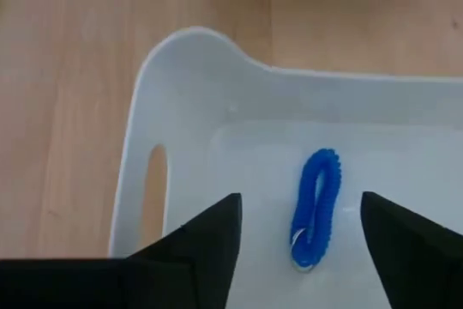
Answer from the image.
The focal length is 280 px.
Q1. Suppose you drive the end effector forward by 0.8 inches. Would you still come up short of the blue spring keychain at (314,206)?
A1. yes

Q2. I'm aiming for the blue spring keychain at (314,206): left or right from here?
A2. Right.

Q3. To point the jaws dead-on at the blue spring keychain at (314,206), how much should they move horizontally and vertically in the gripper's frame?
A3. 0.6 inches to the right, 1.2 inches down.

